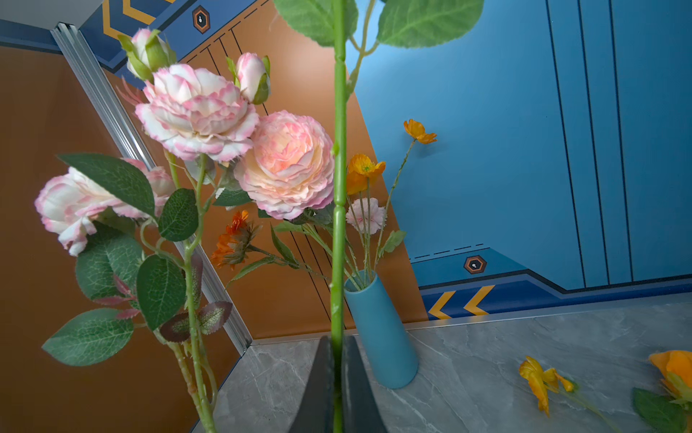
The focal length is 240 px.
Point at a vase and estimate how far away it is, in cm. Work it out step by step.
Location: (387, 346)
Edge pixels: (366, 287), (403, 386)
Size in pixels = sqrt((403 - 366)^2 + (386 - 287)^2) = 106 px
True size: about 21.0 cm
Distance = focal length * true size / size in pixels = 240 * 21.0 / 106 = 47.5 cm
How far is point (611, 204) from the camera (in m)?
0.441
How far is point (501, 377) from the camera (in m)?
0.430
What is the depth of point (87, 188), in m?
0.149
